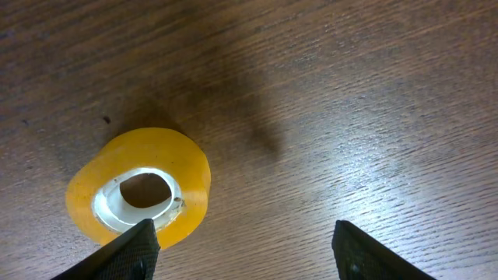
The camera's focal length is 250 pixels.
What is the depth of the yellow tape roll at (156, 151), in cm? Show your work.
True size ≈ 5.5 cm
Opposite edges: (70, 182), (208, 191)
Apparent size = √((208 − 70)² + (191 − 182)²) = 138 px
Distance = focal length × true size / apparent size = 250 × 5.5 / 138 = 10.0 cm
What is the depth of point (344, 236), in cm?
8.5
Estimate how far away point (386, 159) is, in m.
0.122
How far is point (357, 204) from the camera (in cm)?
13.1
